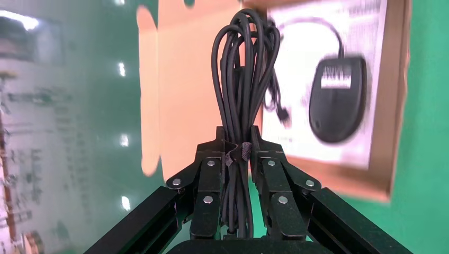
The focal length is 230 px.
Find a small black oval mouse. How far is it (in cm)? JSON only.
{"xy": [339, 87], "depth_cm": 27.5}
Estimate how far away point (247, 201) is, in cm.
16.2
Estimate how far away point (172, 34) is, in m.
0.43
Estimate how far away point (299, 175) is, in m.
0.12
